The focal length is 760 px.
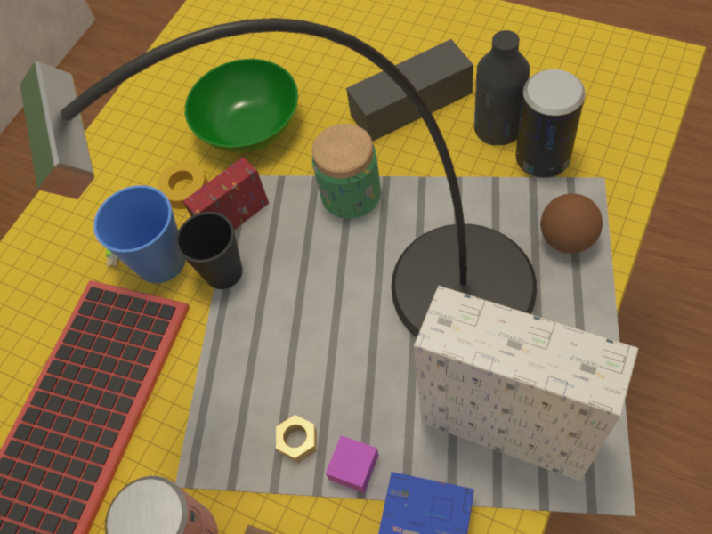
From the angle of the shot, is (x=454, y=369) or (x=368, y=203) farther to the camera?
(x=368, y=203)

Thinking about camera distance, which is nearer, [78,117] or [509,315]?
[78,117]

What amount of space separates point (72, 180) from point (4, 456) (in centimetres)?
48.2

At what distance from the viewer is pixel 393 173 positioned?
94.4 centimetres

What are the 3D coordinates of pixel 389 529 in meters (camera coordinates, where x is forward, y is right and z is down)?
(0.704, 0.031, 0.245)

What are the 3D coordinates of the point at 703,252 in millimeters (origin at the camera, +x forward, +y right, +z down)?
(1706, 784, -33)

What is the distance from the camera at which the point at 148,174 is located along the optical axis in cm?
98.5

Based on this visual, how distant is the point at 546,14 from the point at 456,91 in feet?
0.652

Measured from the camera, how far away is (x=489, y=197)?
0.909 meters

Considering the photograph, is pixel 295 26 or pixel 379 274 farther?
pixel 379 274

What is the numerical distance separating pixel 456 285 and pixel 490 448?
0.180 m

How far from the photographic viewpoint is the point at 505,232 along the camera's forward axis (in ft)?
2.893

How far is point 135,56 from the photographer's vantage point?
2212 millimetres

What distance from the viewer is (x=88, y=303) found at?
0.878 meters

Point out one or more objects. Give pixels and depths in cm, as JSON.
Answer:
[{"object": "box", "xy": [230, 194], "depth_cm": 87.4}, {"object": "block", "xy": [430, 76], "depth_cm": 94.5}, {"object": "jar", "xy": [346, 171], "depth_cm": 83.1}, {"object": "bottle", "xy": [500, 90], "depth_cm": 86.2}]

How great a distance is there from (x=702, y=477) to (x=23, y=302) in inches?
49.80

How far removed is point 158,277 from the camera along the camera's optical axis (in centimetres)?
88.4

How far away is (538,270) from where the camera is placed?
853 mm
